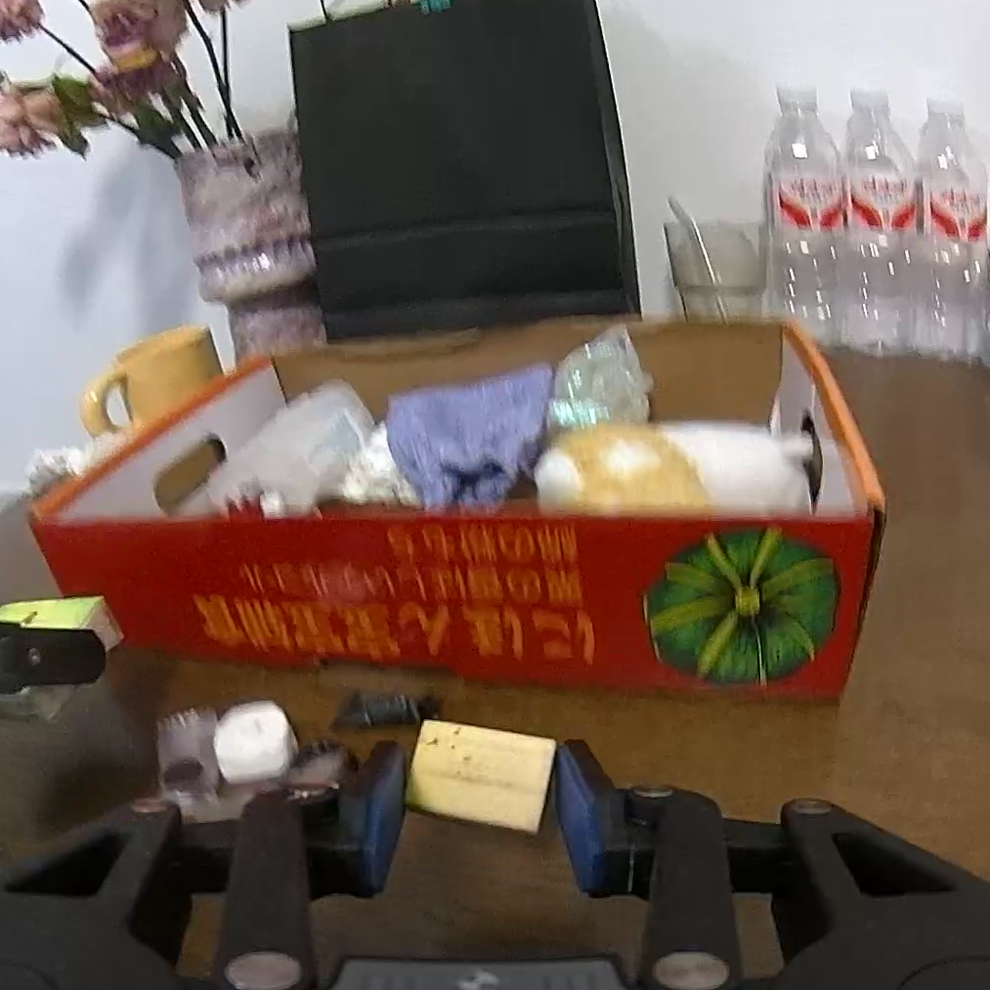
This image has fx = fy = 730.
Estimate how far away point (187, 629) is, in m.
0.283
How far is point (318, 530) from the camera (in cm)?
23.2
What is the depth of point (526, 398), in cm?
37.9
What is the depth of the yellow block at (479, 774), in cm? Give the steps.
Physical span ≈ 1.9 cm
Opposite edges: (471, 821), (488, 729)
Span in the image = √((488 − 471)² + (821 − 729)²) = 94 px
Depth = focal length × physical span / span in the image = 730 × 1.9 / 94 = 14.8 cm
